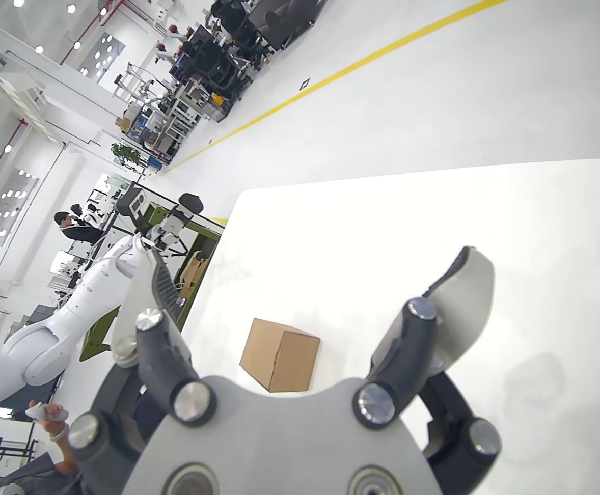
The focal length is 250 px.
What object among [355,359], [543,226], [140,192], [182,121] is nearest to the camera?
[543,226]

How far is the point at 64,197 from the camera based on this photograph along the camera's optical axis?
16.278ft

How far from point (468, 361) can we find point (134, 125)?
626.4cm

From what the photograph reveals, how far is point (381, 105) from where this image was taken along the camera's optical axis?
1.433 metres

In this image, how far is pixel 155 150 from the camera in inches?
190.66

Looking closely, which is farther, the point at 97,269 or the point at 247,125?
the point at 247,125

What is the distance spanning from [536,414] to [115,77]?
7.306 m

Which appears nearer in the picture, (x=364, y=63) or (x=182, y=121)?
(x=364, y=63)

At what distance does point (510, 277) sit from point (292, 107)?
8.328 feet

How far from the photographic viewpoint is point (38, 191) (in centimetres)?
470.9

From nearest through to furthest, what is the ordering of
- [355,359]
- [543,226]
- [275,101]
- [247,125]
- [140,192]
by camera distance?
[543,226] < [355,359] < [140,192] < [275,101] < [247,125]

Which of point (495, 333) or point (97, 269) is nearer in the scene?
point (495, 333)

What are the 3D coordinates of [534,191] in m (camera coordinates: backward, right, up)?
(-0.259, 0.268, 0.064)

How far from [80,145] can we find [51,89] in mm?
1365

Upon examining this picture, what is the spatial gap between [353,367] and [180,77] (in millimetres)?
4480

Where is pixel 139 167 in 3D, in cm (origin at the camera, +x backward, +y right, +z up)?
(-523.5, -370.8, 184.9)

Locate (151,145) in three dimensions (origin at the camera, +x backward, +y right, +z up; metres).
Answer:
(-4.797, -3.167, 2.155)

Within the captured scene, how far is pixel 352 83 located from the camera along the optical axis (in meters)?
1.753

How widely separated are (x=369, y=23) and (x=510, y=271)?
2640mm

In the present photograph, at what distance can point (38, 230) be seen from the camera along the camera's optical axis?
15.517ft

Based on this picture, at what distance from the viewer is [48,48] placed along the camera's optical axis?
3.843 meters

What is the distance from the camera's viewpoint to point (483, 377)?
24.5 centimetres

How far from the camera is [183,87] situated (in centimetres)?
363.0
